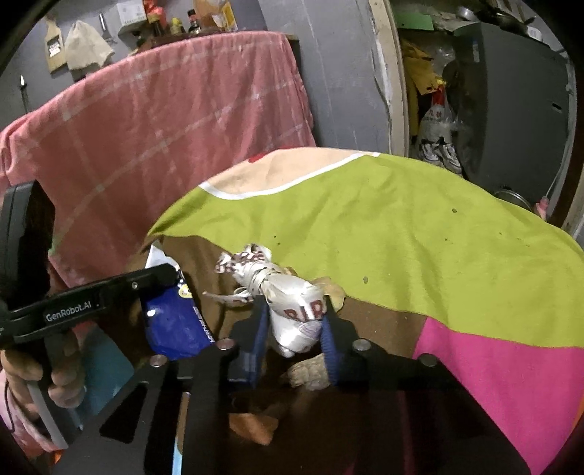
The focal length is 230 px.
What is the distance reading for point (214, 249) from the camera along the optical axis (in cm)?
20.2

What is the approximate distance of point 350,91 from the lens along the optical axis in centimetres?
47.5

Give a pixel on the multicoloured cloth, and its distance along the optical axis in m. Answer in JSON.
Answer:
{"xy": [402, 227], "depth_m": 0.165}

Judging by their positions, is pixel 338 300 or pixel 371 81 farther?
pixel 371 81

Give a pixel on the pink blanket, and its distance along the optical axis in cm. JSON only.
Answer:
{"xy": [164, 121], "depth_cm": 23.2}

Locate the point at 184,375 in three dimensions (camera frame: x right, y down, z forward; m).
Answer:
(-0.038, 0.047, 0.064)

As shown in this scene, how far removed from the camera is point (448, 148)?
0.998m

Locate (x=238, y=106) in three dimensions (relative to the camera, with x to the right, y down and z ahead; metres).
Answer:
(-0.086, -0.231, 0.322)

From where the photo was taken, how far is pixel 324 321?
0.096 metres

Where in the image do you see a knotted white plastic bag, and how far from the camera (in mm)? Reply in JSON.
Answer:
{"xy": [288, 292], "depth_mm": 103}

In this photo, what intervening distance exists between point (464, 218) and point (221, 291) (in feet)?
0.699

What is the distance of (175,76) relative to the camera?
0.705 feet

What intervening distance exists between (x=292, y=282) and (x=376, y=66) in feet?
1.884

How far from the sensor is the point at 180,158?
0.897 ft

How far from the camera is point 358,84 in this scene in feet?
1.472

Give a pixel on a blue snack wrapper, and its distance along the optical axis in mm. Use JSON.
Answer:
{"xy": [175, 325], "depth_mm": 146}

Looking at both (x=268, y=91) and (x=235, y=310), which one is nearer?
(x=235, y=310)

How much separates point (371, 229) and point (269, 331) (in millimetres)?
115

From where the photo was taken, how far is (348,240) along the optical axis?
0.570 ft

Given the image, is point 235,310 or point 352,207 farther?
point 352,207

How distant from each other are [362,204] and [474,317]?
0.448 ft
